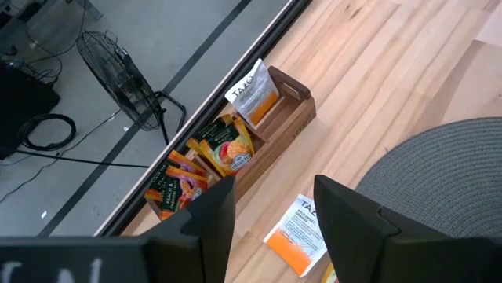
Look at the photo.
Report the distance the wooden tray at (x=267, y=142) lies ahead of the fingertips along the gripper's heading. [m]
0.203 m
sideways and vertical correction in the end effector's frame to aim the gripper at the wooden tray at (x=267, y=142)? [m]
right 0.008 m and down 0.052 m
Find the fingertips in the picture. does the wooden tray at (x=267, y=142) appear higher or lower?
higher
